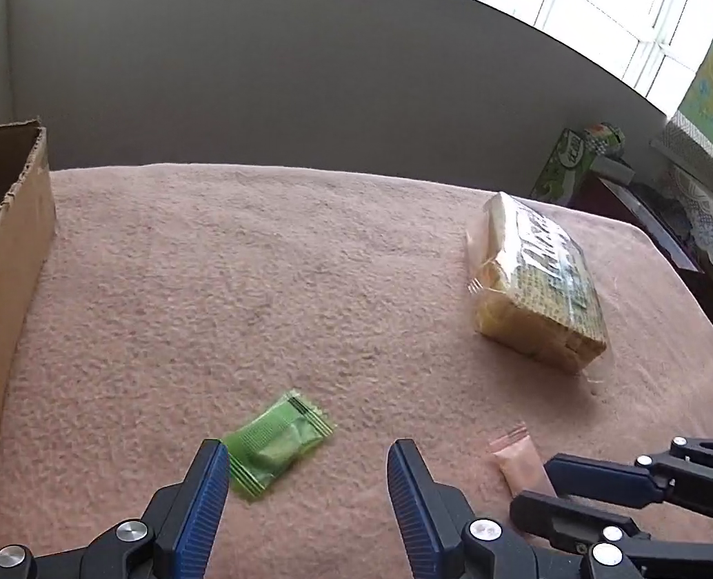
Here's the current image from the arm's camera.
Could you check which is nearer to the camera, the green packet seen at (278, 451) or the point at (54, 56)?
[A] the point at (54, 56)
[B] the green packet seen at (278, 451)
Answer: [B] the green packet seen at (278, 451)
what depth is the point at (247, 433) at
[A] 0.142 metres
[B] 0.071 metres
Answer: [A] 0.142 metres
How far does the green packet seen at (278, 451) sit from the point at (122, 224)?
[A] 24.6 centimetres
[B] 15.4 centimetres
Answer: [B] 15.4 centimetres
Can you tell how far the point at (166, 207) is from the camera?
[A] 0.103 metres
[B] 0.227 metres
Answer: [B] 0.227 metres
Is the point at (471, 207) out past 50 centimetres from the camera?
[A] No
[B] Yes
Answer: [A] No
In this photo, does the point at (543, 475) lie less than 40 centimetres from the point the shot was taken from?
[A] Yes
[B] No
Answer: [A] Yes
